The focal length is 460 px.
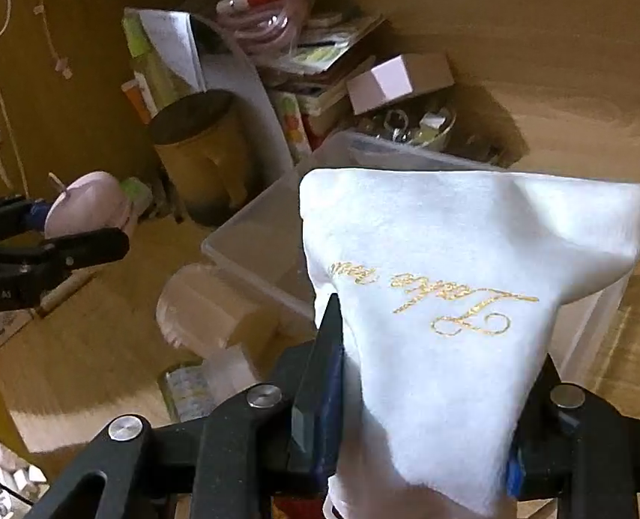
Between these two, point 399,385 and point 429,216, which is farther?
point 429,216

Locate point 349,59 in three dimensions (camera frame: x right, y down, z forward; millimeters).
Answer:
(23, -181, 393)

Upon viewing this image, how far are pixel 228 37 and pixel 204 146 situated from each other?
0.323ft

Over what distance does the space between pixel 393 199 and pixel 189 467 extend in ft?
0.26

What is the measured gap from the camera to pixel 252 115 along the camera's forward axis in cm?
42.9

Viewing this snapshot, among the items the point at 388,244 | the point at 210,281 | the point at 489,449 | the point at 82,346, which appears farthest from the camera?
the point at 82,346

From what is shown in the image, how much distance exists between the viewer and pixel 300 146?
1.413 feet

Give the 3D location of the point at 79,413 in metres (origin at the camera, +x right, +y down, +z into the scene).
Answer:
(-0.207, 0.134, 0.338)

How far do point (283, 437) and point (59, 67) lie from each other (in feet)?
1.67

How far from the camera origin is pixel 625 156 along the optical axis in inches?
13.15

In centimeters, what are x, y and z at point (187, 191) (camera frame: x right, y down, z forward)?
(-13.0, -6.2, 43.5)

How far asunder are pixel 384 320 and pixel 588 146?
1.175 ft

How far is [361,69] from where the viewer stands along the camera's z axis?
1.342ft

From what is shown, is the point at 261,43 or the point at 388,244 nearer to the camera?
the point at 388,244

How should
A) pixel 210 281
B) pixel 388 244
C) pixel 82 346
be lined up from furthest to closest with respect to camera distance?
pixel 82 346 → pixel 210 281 → pixel 388 244

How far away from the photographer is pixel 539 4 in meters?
0.29

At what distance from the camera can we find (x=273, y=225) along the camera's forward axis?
36.0 centimetres

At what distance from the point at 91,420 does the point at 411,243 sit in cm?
33.8

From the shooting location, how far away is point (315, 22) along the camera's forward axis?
39.1cm

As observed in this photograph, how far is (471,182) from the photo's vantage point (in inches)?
4.43

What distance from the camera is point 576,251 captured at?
0.09m

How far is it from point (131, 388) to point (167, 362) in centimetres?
3.9

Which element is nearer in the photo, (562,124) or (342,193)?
(342,193)
